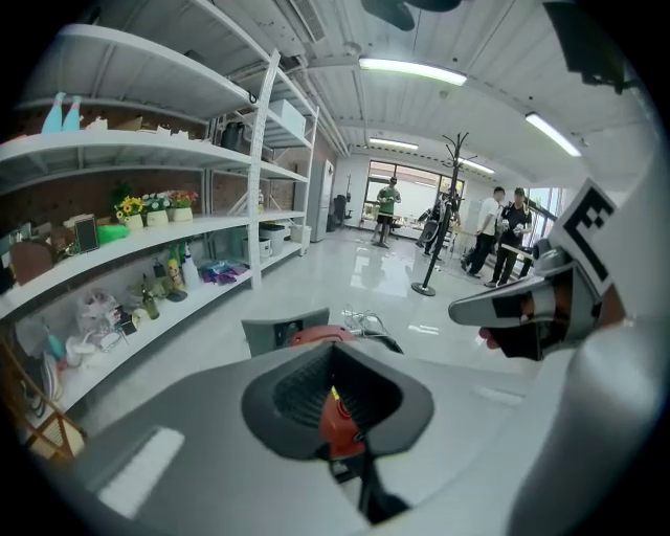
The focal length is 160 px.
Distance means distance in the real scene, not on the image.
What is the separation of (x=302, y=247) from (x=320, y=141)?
3.115 m

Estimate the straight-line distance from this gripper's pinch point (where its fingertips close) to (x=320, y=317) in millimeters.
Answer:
388

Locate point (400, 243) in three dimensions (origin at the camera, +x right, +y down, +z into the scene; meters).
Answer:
(1.882, -0.748, 4.190)

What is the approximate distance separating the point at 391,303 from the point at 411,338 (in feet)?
1.388

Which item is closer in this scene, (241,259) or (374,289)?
(241,259)

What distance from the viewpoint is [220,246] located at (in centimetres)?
140.0

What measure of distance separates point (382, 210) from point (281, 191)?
215.4 cm

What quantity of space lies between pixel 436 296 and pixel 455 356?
33.28 inches

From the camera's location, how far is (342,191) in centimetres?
515.2

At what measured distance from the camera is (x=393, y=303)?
1321 millimetres

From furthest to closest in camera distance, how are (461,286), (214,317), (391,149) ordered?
(391,149)
(461,286)
(214,317)

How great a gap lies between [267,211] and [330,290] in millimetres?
993

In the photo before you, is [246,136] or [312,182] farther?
[312,182]

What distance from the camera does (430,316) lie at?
116.9 cm

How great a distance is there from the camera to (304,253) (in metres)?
2.155

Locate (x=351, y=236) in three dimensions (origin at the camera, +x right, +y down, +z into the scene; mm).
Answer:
(481, -911, 4145)

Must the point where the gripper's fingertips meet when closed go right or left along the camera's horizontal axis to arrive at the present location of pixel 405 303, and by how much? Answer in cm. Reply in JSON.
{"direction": "right", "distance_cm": 64.7}

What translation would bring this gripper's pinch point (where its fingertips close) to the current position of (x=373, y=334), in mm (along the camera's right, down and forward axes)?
(234, 339, 793)

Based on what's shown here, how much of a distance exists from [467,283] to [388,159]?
457.1 cm

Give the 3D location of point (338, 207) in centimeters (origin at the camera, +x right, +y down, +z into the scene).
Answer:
(17.8, -205.4, 498.3)

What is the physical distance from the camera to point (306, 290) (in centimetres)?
133.7

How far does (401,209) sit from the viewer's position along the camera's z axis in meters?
4.836

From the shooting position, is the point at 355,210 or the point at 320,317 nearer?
the point at 320,317

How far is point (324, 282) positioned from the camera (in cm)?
152.7

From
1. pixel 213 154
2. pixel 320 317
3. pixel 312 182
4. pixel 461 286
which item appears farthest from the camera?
pixel 312 182

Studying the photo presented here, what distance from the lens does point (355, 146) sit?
448.2 cm

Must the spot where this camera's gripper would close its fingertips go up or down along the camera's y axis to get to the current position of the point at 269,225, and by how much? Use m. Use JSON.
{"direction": "up", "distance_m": 0.493}
